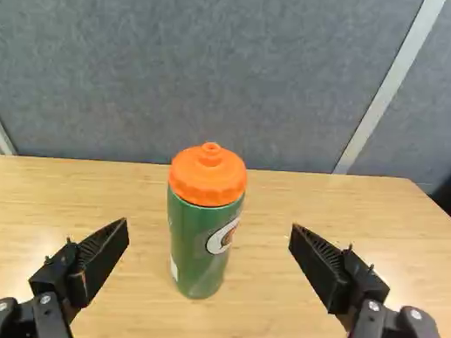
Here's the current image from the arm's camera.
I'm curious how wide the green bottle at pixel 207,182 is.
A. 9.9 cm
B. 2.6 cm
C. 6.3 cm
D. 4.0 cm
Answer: C
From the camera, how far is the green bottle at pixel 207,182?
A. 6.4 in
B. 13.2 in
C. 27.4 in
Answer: A
